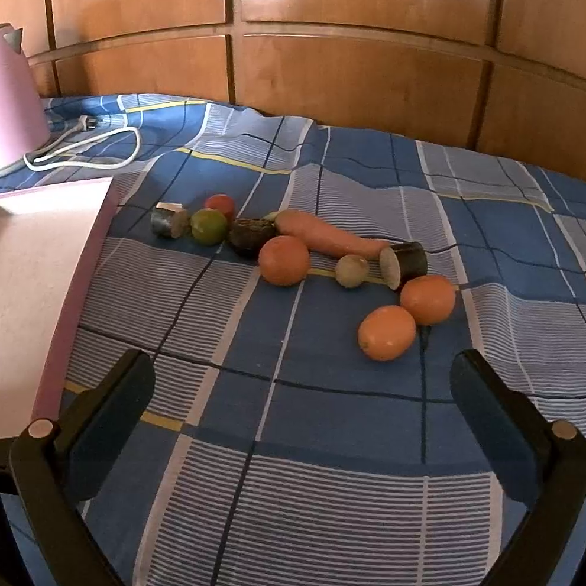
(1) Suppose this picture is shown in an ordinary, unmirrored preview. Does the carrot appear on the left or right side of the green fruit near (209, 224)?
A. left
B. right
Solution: B
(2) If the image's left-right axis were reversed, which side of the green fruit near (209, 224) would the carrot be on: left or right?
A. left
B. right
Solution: A
